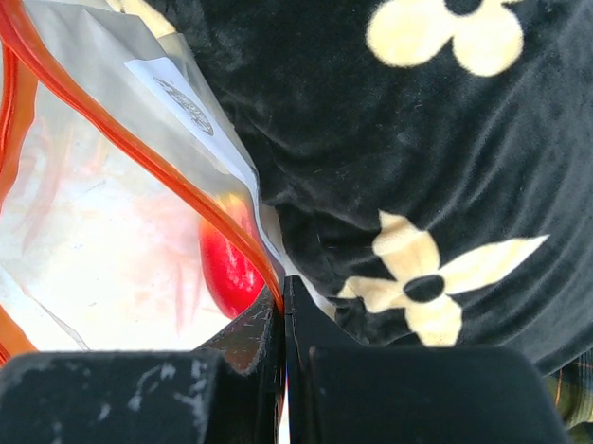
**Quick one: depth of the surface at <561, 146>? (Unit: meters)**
0.248 m

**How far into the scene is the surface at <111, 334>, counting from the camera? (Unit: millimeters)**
340 mm

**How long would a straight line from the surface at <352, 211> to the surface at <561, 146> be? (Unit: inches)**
5.7 in

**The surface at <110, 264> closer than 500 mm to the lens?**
yes

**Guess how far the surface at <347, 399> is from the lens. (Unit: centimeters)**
3.1 cm

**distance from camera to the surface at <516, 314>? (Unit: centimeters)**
29.8 cm

